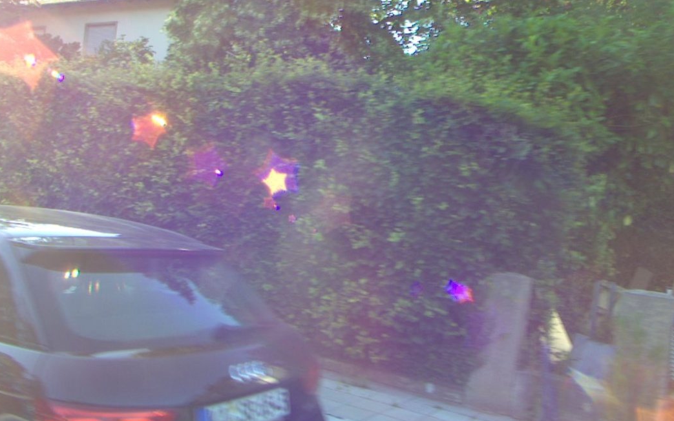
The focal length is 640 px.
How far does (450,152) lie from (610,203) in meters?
3.31

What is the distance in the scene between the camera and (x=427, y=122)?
588 cm

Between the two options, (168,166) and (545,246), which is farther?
(168,166)

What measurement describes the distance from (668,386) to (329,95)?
12.8ft

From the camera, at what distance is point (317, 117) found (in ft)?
20.0

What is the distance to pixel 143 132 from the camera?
301 inches

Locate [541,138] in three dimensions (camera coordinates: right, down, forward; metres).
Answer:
(1.80, -0.61, 5.67)

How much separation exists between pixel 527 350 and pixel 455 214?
133 centimetres

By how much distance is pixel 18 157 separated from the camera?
8.87m

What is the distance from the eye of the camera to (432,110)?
5891 millimetres

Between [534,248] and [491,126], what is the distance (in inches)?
64.8

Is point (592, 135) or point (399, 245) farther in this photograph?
point (592, 135)

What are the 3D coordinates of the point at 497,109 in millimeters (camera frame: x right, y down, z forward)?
(1430, -860, 5715)

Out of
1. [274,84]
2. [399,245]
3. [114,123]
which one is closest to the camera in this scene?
[399,245]

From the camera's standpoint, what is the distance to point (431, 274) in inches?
228

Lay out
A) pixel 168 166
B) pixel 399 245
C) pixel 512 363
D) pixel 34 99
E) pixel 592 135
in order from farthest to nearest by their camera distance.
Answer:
pixel 34 99 > pixel 168 166 > pixel 592 135 > pixel 399 245 > pixel 512 363

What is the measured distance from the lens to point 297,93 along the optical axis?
21.6 feet

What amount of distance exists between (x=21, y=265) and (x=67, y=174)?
6.49 meters

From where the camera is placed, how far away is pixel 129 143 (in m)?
7.73

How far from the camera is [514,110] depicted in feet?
18.4

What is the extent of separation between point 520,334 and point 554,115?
6.57ft

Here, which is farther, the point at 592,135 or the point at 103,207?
the point at 103,207

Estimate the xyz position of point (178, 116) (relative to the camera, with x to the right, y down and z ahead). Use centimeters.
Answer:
(-173, -99, 705)
